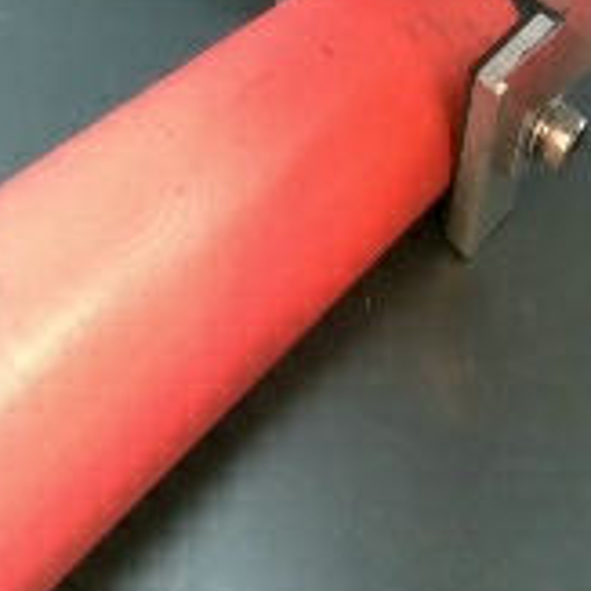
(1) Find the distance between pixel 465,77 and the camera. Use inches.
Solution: Approximately 4.8 in
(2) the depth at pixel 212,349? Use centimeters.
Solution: Approximately 10.2 cm
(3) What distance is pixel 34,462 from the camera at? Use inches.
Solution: Approximately 3.5 in
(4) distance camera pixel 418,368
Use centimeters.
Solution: Approximately 11.9 cm
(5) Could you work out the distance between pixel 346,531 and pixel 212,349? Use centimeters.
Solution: Approximately 3.5 cm
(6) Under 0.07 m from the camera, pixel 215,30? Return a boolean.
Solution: False
